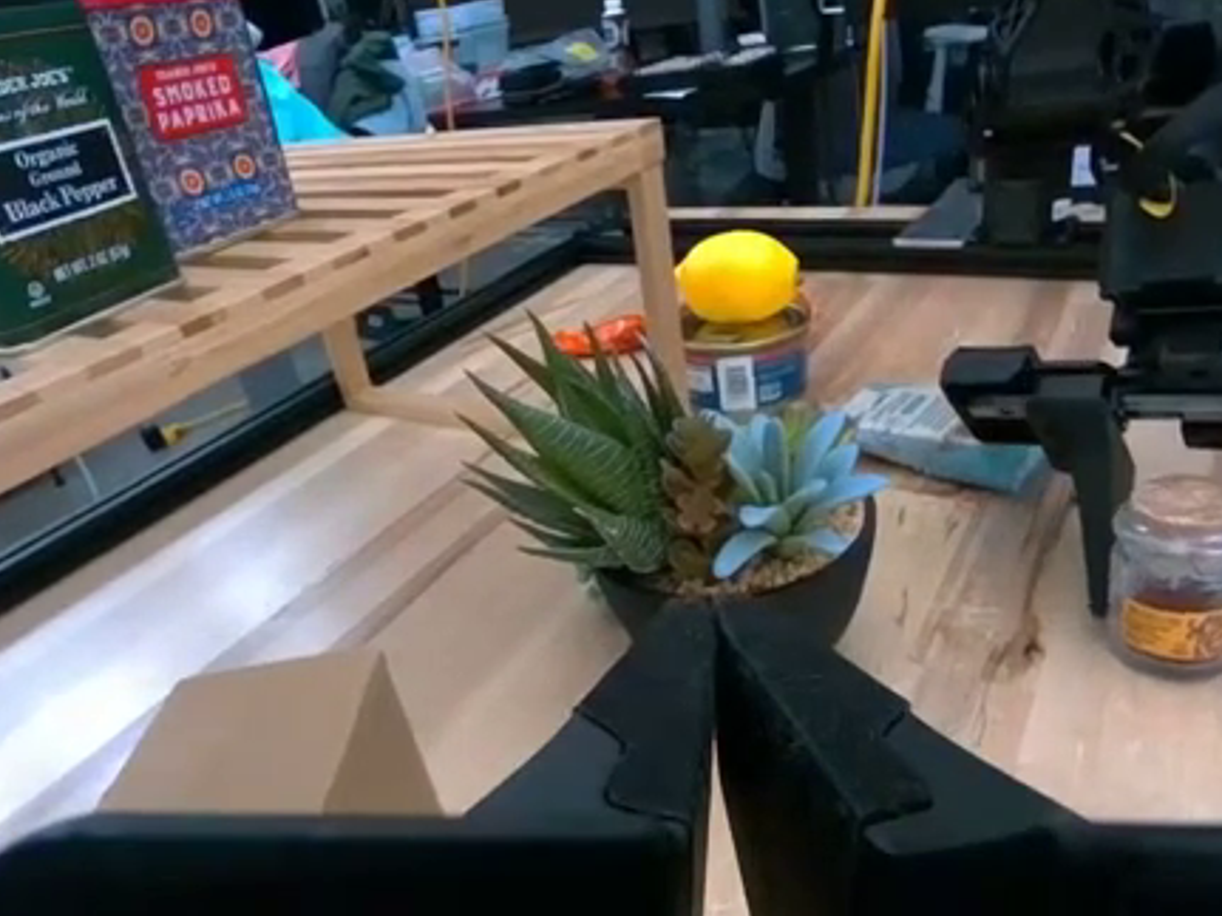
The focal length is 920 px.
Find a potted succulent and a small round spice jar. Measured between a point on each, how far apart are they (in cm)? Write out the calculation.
Potted succulent: pixel (704, 509), depth ≈ 27.8 cm
Small round spice jar: pixel (1183, 540), depth ≈ 28.6 cm
Offset across the image ≈ 15.2 cm
Depth offset = 28.6 - 27.8 = 0.8 cm
Straight-line distance = √(offset across the image² + depth offset²) = √(15.2² + 0.8²) = 15.2 cm
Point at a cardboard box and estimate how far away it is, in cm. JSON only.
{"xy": [276, 735], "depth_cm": 19.1}
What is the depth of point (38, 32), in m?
0.230
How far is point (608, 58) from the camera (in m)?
2.331
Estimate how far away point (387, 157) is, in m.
0.447
